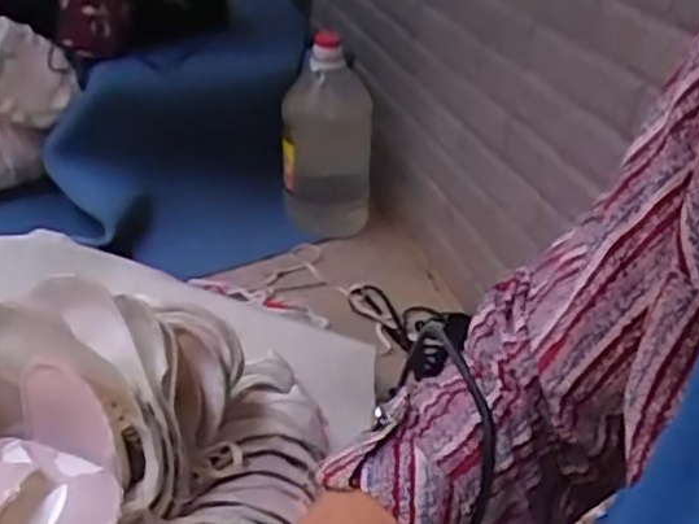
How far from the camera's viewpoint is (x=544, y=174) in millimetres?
1043

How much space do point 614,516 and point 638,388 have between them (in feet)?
0.17

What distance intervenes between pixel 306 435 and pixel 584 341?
59.2cm

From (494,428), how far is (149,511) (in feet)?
1.29

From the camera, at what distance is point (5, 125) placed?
1583mm

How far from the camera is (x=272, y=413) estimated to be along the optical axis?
0.87 m

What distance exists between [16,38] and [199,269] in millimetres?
619

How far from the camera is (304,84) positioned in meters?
1.42

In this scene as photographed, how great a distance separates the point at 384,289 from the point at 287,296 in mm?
166

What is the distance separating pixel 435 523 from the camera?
33.3 centimetres

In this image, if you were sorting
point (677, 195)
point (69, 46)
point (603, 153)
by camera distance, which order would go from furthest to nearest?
point (69, 46), point (603, 153), point (677, 195)

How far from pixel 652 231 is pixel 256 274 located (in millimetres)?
1147

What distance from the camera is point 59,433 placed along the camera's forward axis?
708mm

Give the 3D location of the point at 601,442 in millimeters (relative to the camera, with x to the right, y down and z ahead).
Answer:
(110, 79, 354)

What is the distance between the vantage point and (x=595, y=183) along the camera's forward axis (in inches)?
41.32

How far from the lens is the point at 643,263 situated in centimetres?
29.9

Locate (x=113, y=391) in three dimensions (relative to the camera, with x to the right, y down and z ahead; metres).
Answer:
(-0.197, 0.108, 0.682)

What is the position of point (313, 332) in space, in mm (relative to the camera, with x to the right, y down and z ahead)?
(-54, 105, 1205)

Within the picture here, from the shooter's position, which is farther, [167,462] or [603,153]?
[603,153]

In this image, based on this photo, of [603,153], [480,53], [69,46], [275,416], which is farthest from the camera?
[69,46]

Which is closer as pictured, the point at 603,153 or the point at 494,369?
the point at 494,369

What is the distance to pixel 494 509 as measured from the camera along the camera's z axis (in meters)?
0.36

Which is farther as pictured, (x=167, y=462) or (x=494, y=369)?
(x=167, y=462)
